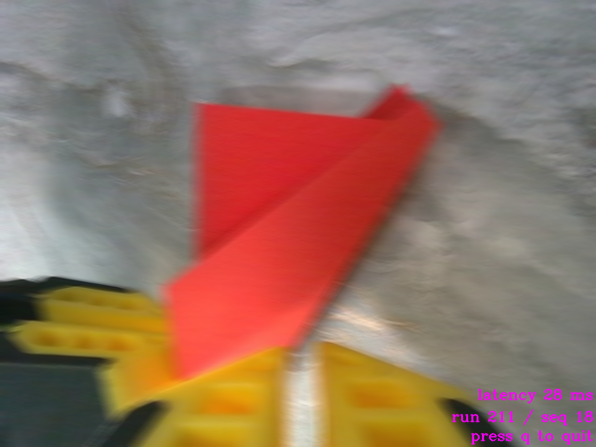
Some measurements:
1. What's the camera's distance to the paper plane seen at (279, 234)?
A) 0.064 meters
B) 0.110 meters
B)
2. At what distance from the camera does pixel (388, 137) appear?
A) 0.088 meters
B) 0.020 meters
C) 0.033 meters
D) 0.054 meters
A)
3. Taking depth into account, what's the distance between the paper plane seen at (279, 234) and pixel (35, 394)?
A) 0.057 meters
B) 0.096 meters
B)
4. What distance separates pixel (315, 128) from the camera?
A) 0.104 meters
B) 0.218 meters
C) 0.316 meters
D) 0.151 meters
A)
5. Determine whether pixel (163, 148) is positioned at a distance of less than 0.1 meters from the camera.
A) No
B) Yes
A)
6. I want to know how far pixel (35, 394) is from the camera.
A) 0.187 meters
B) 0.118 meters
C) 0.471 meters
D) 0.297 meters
B)
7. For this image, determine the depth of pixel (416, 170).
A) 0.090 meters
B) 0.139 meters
A)
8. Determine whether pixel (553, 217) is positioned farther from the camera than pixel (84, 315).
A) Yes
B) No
B)
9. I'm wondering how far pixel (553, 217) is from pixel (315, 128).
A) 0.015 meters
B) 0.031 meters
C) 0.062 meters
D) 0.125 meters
C)
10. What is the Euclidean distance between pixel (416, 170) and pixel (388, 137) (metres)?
0.011 meters.
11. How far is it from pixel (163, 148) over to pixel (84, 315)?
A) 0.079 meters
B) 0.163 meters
A)
